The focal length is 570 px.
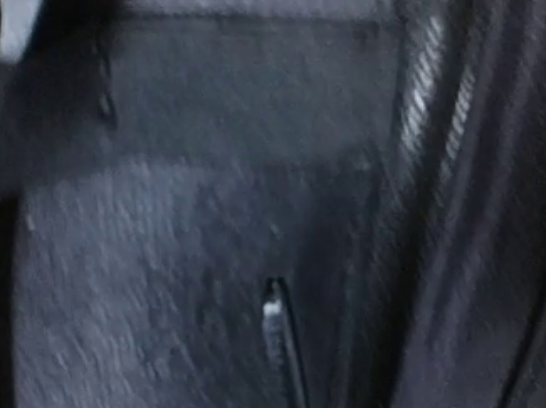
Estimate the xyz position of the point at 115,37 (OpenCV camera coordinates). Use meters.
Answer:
(-0.019, -0.020, 0.066)

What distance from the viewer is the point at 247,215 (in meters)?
0.080

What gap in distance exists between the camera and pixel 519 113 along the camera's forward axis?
0.074 m

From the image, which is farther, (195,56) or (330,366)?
(330,366)

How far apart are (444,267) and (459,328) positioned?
0.50 inches

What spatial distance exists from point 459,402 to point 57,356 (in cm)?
7.1

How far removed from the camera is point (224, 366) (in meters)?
0.090

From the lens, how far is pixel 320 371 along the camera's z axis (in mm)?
91

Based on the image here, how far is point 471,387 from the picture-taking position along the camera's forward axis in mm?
95

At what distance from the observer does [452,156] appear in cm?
7.7

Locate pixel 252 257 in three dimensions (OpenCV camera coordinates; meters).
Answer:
(-0.003, 0.008, 0.083)

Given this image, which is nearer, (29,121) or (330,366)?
(29,121)

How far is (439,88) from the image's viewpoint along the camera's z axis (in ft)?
0.239

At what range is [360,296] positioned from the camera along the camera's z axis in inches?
3.41

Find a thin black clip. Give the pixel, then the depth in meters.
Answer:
(284, 375), 0.091 meters

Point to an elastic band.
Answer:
(170, 89)

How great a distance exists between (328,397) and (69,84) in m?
0.065
